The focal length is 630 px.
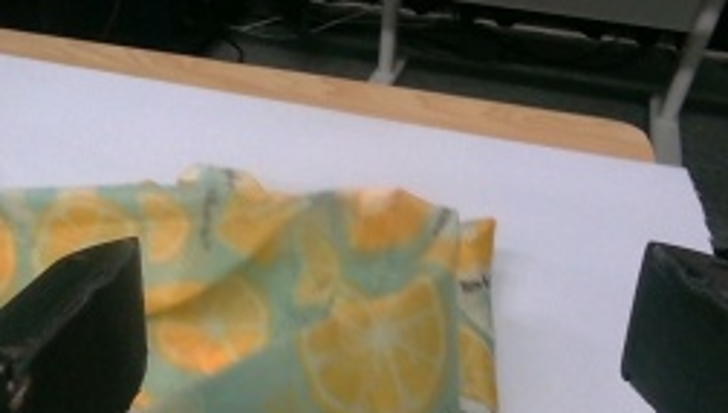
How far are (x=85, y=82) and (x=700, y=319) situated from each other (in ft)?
1.480

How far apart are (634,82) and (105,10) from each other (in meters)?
1.467

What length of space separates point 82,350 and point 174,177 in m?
0.303

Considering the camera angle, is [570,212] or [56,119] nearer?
[570,212]

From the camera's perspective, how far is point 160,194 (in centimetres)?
26.4

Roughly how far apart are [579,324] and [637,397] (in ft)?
0.135

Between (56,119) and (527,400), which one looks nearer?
(527,400)

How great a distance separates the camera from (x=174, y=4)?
1.669 meters

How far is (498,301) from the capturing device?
0.301m

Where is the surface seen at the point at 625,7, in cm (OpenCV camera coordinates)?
(64.3, -49.0, 162.8)

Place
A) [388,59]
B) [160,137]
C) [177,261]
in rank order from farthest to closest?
[388,59], [160,137], [177,261]

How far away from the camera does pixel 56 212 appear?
0.262 meters

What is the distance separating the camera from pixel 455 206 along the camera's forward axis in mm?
356

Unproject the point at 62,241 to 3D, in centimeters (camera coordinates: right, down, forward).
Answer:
(-13.0, 1.5, 26.2)

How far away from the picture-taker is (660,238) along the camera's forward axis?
346 millimetres

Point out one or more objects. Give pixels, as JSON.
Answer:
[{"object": "cloth", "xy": [290, 379]}]

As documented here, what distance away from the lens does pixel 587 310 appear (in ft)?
0.984

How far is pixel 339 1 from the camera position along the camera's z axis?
7.153 ft
